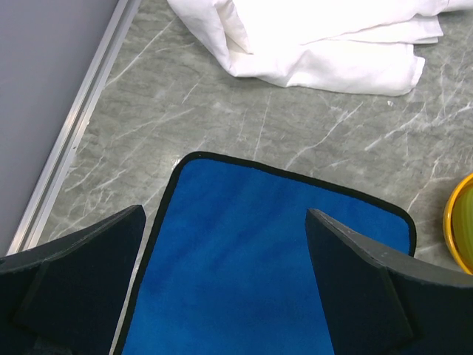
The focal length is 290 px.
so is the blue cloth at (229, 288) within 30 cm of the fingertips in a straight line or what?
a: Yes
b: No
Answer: a
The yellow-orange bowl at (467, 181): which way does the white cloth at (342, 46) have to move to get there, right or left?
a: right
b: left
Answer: a
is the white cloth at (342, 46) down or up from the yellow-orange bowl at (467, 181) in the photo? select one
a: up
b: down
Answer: a
